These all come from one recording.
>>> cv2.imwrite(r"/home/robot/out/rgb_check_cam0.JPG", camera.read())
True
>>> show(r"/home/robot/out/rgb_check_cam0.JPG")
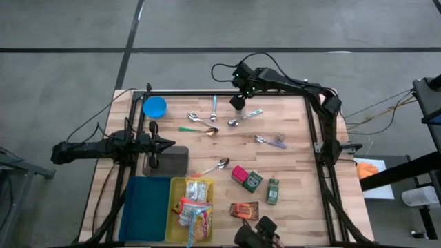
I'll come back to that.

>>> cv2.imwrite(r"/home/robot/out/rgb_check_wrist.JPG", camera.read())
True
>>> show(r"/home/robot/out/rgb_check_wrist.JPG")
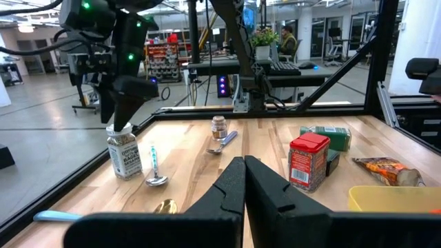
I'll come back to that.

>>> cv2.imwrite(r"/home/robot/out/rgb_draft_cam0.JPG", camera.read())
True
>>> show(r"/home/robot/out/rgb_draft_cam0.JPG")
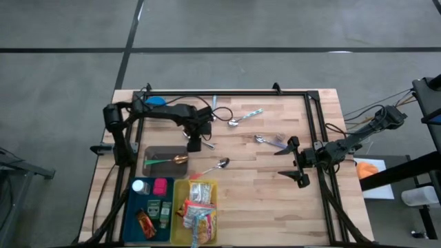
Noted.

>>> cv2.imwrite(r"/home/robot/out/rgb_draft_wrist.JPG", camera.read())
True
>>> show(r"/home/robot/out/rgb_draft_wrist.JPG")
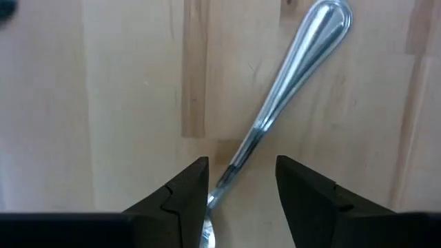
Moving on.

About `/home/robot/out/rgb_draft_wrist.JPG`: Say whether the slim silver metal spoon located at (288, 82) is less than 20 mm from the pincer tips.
No

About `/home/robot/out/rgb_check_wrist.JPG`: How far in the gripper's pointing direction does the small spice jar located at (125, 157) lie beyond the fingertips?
The fingertips would draw even with the small spice jar located at (125, 157) after a forward move of 289 mm.

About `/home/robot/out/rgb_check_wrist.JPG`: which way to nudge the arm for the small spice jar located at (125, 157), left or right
The side of the gripper that the small spice jar located at (125, 157) is on is the left.

